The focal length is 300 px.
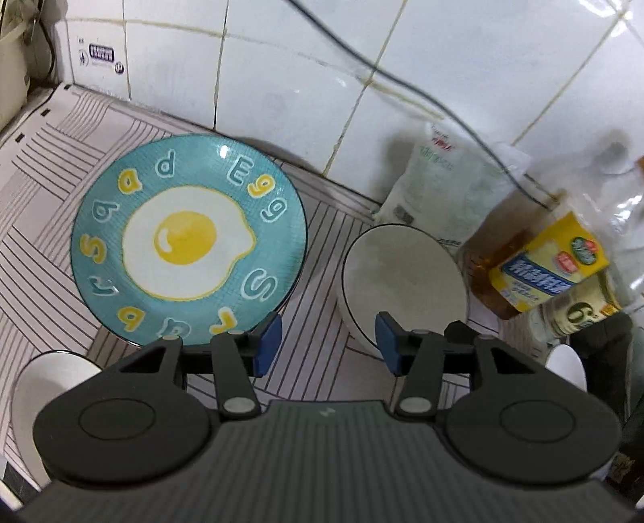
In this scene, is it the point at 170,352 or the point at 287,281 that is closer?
the point at 170,352

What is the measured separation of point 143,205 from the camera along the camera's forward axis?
0.231 meters

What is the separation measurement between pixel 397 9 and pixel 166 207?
0.844 feet

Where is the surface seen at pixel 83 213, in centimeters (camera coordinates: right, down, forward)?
(-20.1, -3.1, 18.5)

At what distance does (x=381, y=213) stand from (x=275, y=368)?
187mm

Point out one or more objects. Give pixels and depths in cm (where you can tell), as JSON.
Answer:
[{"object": "grey bowl", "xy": [404, 282]}, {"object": "egg plate", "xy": [187, 246], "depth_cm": 22.8}, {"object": "striped mat", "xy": [48, 250]}]

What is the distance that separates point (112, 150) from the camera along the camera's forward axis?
27.0 cm

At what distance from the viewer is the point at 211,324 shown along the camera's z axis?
0.197 metres

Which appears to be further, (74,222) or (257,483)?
(74,222)

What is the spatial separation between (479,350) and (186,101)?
37.8 centimetres

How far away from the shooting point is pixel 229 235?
0.243m

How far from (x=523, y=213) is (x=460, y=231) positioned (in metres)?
0.096

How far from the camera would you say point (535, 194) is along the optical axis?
0.867 feet

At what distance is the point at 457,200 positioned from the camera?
0.254m

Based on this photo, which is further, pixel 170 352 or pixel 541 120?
pixel 541 120

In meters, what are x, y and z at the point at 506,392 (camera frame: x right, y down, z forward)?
(0.044, 0.035, 0.058)

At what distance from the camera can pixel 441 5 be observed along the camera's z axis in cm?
15.9

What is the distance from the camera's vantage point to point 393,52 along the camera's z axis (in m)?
0.208
